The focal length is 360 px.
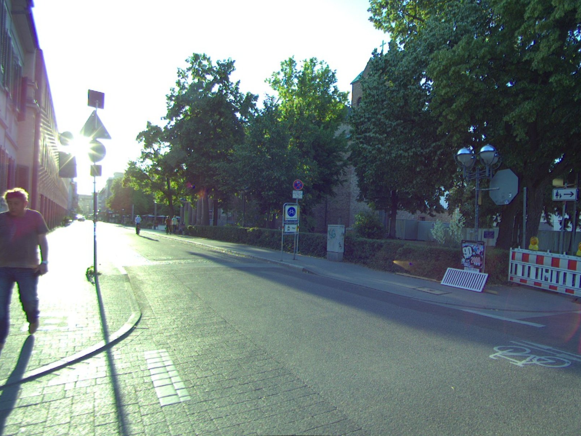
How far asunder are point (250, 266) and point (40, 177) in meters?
16.4

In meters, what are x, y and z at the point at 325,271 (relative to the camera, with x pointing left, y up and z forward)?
(-1.12, -1.65, 11.52)

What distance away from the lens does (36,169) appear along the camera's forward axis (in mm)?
19101

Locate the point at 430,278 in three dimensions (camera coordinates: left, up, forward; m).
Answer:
(-4.19, -1.74, 10.59)

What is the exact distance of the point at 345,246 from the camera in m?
14.7

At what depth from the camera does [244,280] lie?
906cm

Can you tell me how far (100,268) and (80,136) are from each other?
3278 mm

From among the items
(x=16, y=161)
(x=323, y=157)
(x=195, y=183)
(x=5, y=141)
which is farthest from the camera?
(x=323, y=157)

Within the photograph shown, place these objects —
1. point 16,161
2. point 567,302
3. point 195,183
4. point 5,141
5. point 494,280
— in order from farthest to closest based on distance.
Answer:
point 195,183, point 16,161, point 5,141, point 494,280, point 567,302

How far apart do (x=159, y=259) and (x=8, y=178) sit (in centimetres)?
677

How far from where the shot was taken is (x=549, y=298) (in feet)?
28.6

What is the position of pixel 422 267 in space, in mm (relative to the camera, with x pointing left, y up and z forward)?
(-4190, -1496, 11212)

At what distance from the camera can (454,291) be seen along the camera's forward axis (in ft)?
29.0

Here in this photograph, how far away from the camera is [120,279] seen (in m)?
8.60

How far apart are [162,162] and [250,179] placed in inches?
600

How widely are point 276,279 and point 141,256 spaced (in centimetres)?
622

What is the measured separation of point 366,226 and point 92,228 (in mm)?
12929

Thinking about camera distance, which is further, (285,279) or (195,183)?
(195,183)

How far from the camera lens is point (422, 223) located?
155ft

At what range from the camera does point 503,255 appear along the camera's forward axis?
10959mm

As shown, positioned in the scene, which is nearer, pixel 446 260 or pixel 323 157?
pixel 446 260

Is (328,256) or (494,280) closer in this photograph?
(494,280)

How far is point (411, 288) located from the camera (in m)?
9.11
